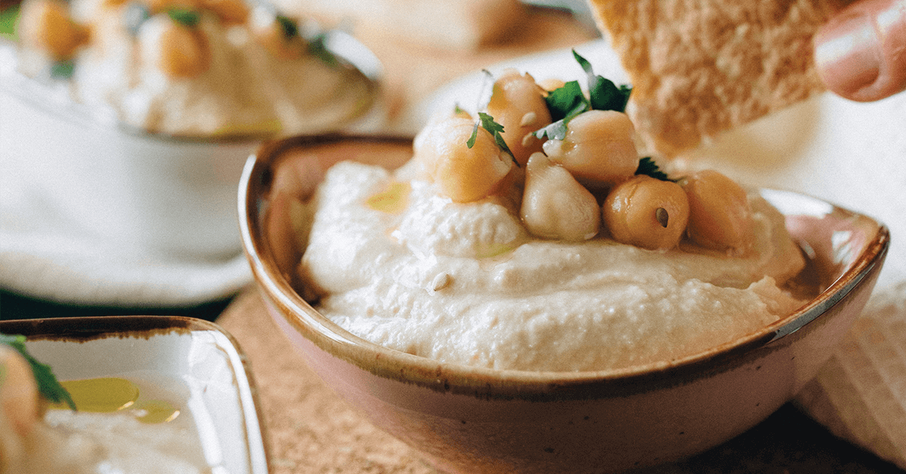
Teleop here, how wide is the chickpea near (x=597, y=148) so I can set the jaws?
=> 1.1 cm.
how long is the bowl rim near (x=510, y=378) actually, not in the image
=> 8.2 cm.
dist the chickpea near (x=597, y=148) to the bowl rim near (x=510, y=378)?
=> 4.1 cm.
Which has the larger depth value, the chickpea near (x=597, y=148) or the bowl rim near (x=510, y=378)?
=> The chickpea.
